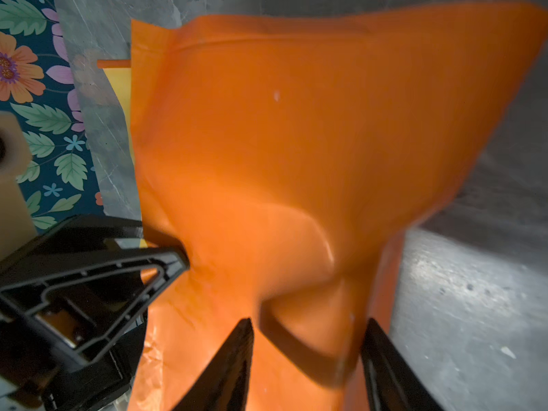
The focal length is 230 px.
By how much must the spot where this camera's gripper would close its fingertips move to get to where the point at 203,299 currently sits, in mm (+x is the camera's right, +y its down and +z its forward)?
(-53, 5, 51)

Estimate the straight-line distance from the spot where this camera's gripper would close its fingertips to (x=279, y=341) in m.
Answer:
0.013

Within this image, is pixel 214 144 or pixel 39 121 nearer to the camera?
pixel 214 144

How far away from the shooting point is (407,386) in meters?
0.063

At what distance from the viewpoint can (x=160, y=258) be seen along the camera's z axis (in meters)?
0.149

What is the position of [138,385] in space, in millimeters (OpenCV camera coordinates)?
(-95, 120, 183)

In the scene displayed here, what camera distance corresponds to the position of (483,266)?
0.100m

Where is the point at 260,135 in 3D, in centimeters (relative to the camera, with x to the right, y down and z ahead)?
(-0.4, -2.4, 8.4)

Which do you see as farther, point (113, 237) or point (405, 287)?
point (113, 237)

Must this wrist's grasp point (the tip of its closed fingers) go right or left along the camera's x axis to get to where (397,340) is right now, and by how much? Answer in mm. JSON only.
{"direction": "right", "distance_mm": 68}

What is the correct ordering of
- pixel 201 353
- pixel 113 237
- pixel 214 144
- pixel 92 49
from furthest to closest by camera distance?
pixel 92 49 → pixel 113 237 → pixel 201 353 → pixel 214 144

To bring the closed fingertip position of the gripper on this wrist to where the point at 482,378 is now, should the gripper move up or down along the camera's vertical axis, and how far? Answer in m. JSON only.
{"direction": "down", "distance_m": 0.041}

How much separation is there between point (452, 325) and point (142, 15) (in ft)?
1.200

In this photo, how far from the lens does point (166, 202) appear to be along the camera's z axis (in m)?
0.136

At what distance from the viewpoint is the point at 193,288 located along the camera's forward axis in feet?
0.499

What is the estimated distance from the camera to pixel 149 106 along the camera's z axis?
125mm

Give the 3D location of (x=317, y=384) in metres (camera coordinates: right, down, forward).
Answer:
(0.018, 0.067, 0.091)

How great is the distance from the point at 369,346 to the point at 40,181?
27.90 inches

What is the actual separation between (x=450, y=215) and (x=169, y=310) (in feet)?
0.595

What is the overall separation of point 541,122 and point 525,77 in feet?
0.058

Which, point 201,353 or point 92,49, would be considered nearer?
point 201,353

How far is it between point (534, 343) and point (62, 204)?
77.3 cm

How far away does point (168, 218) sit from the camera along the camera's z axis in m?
0.145

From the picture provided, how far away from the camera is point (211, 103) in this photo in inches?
3.77

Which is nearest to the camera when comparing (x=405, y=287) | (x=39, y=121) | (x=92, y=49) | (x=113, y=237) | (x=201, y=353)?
(x=405, y=287)

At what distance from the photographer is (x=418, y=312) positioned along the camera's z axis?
12.8 centimetres

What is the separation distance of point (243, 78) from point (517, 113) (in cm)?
11.0
